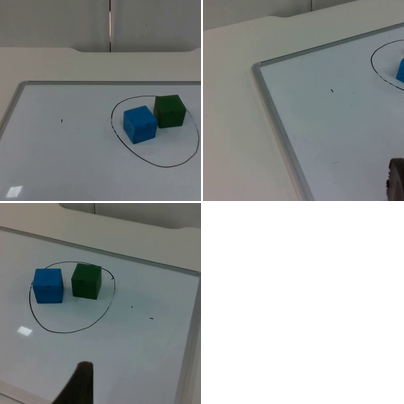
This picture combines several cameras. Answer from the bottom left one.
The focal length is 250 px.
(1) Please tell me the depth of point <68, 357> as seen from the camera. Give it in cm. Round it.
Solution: ~42 centimetres.
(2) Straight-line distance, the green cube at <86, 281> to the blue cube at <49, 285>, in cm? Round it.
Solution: ~7 centimetres.
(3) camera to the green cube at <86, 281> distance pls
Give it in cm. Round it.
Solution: ~47 centimetres.
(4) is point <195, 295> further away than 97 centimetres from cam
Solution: No.
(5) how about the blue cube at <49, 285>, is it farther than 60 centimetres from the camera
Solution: No.
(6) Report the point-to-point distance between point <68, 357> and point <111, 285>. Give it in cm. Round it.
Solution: ~19 centimetres.
